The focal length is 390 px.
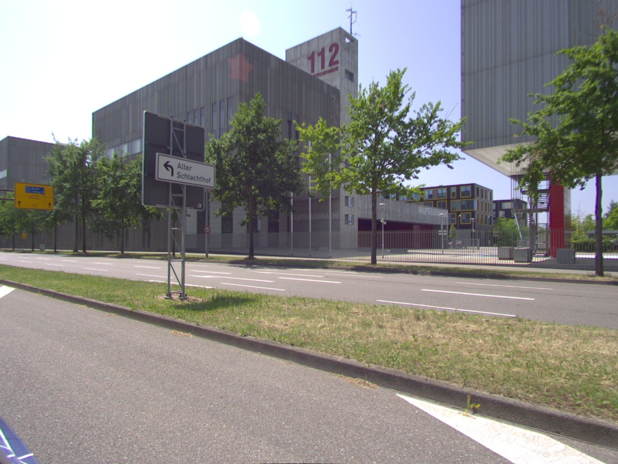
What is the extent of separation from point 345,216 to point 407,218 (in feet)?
64.7

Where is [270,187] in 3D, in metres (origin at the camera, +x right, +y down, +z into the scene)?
(-2.62, -2.99, 26.40)

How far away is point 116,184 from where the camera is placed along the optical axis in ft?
132

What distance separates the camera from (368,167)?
68.1ft

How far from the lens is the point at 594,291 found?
1197 cm

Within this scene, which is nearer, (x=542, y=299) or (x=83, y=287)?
(x=542, y=299)

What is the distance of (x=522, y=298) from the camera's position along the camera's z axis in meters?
10.0

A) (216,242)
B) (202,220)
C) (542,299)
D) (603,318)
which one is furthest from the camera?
(202,220)

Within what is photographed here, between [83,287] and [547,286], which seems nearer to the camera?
[83,287]

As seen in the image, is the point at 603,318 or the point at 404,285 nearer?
the point at 603,318

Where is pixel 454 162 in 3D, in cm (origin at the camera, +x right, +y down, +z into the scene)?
(772, -362, 2070)

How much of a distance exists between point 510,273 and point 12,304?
19.0 m

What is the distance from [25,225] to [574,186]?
70.8 meters

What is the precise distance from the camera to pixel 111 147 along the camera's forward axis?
57568 mm

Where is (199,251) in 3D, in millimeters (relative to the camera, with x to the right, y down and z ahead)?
(-12298, 2078, 43167)

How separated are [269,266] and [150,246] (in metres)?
30.9

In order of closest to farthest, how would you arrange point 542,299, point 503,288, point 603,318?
point 603,318 < point 542,299 < point 503,288

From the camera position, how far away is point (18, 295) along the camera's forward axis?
1023cm

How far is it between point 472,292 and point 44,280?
43.9 feet

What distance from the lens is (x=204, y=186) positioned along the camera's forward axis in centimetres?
887

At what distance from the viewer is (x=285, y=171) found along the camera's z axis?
26.9m

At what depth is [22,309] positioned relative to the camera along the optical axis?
8039mm

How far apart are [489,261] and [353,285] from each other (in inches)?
677
